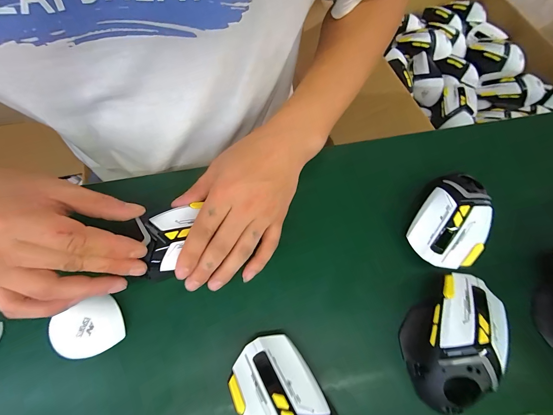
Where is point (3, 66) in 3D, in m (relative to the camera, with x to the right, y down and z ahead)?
(-0.204, -0.105, 0.188)

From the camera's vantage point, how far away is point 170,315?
25.2cm

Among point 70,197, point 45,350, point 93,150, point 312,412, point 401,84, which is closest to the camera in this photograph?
point 312,412

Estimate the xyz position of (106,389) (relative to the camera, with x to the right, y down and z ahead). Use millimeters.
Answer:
(-158, 168, 234)

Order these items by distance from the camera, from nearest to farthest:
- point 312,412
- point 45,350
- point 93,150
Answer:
point 312,412 < point 45,350 < point 93,150

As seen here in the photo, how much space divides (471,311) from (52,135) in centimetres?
68.2

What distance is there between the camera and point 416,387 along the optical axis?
223 millimetres

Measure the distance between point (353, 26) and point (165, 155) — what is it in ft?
0.84

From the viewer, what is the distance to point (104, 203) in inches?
9.20

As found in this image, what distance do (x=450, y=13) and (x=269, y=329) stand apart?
0.82 m

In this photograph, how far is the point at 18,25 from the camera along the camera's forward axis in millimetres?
169

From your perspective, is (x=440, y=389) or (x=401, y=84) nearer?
(x=440, y=389)

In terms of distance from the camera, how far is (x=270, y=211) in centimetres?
25.6

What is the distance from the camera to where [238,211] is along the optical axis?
0.24 meters

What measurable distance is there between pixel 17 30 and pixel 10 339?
27.1 cm

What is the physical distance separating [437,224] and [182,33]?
289mm

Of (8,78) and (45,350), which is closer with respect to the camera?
(8,78)

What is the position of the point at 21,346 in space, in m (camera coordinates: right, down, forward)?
(-0.248, 0.135, 0.245)

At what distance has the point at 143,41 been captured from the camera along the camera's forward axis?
203mm

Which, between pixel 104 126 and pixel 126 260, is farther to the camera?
pixel 104 126

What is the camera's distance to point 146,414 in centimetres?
22.3

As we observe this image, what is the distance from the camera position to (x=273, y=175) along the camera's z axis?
25.3cm

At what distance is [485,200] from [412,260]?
93 millimetres
